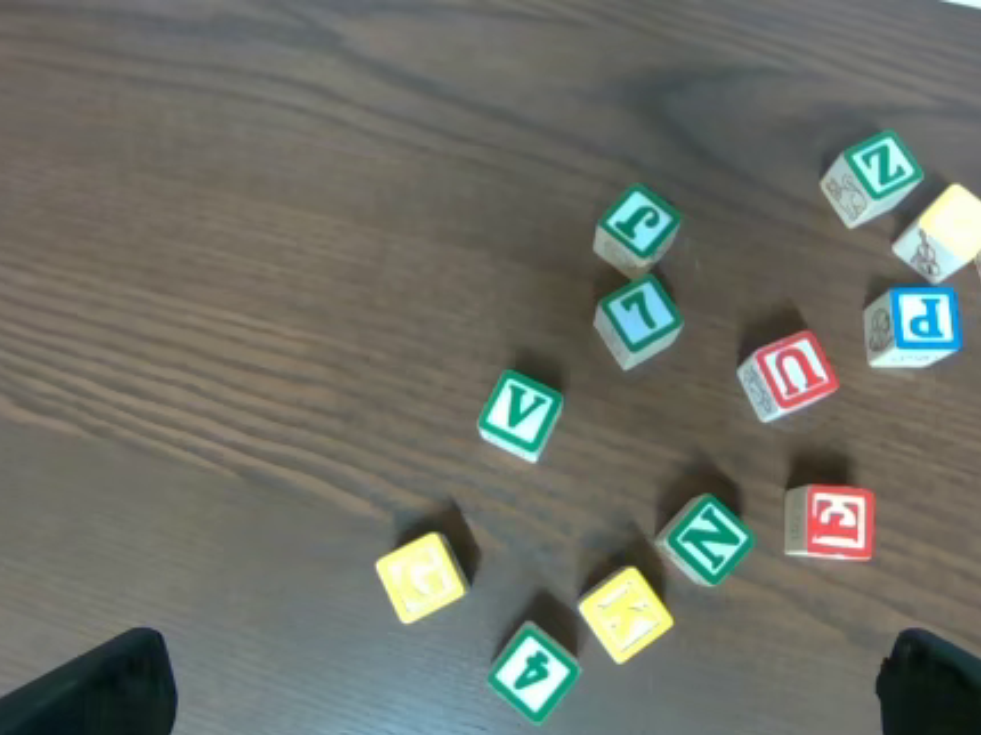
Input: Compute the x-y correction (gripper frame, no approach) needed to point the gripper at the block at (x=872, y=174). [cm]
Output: right: 16.9, up: 1.8
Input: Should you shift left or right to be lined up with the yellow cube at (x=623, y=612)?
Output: right
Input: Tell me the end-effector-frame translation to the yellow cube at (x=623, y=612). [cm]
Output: right: 4.4, down: 14.5, forward: 17.7
